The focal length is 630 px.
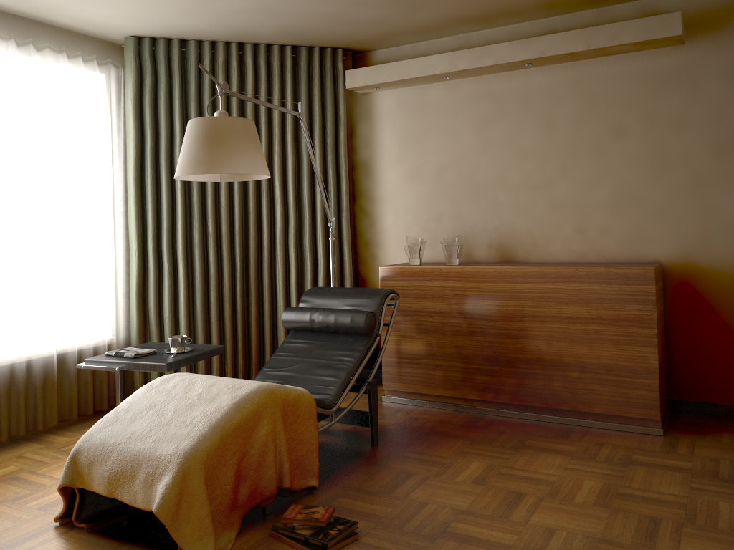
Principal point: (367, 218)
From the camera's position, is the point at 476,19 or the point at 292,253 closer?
the point at 476,19

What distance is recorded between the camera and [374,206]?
4.72m

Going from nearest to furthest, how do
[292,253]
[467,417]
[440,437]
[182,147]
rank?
[182,147], [440,437], [467,417], [292,253]

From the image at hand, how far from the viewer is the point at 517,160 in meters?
4.18

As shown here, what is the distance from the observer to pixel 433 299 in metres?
4.00

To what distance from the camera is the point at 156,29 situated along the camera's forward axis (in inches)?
160

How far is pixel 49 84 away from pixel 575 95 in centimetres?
323

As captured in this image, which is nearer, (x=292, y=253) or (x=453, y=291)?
(x=453, y=291)

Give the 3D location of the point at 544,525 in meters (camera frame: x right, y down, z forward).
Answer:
(0.67, 1.17, 2.40)

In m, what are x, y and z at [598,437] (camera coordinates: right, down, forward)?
(1.23, 1.17, 3.37)

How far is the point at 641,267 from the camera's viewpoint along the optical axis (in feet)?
11.2

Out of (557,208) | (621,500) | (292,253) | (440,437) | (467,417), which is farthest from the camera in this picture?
(292,253)

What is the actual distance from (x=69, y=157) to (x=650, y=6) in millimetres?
3634

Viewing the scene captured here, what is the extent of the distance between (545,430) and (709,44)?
238cm

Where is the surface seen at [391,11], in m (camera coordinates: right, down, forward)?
(0.15, -1.26, 3.87)

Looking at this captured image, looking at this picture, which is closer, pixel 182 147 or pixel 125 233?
pixel 182 147

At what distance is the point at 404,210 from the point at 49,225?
2.32 m

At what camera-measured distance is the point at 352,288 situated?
12.2 ft

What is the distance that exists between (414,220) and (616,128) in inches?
58.2

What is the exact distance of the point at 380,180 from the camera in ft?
15.4

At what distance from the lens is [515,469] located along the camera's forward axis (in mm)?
2962

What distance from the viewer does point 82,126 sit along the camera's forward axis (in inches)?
157

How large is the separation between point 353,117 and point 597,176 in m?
1.84
